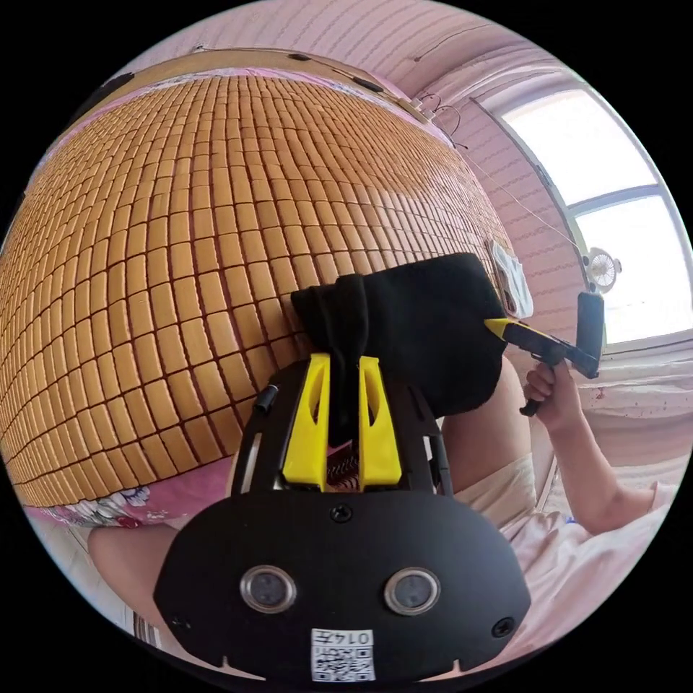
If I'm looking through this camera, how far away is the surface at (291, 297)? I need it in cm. approximately 18.9 centimetres
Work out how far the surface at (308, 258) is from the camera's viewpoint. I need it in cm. approximately 21.3 centimetres
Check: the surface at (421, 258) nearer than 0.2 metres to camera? no
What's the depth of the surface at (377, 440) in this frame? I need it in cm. approximately 7.3 centimetres
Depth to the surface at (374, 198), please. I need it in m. approximately 0.278 metres
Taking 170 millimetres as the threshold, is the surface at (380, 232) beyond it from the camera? yes
